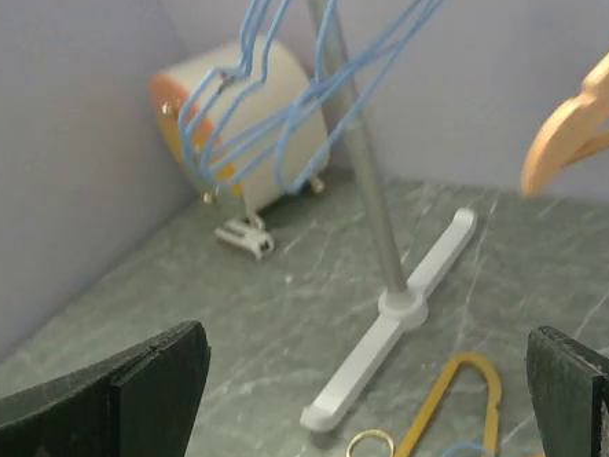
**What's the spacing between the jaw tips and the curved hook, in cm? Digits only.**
42.1

